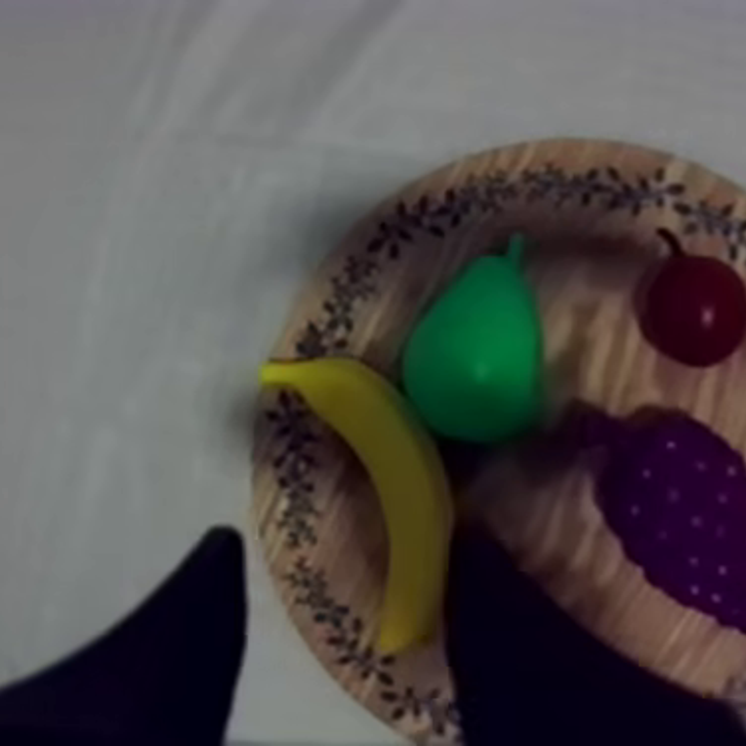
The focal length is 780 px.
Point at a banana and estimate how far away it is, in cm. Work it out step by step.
Location: (385, 487)
Opposite edges: (321, 358), (437, 621)
Size in the image = √((437 − 321)² + (621 − 358)²) = 287 px
True size ≈ 13.4 cm
Distance = focal length × true size / size in the image = 780 × 13.4 / 287 = 36.4 cm
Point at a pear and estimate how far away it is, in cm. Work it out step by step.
Location: (477, 358)
Opposite edges: (468, 262), (475, 441)
Size in the image = √((475 − 468)² + (441 − 262)²) = 179 px
True size ≈ 7.8 cm
Distance = focal length × true size / size in the image = 780 × 7.8 / 179 = 34.0 cm
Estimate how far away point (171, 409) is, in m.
0.405
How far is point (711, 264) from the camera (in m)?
0.306
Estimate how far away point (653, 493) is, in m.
0.299
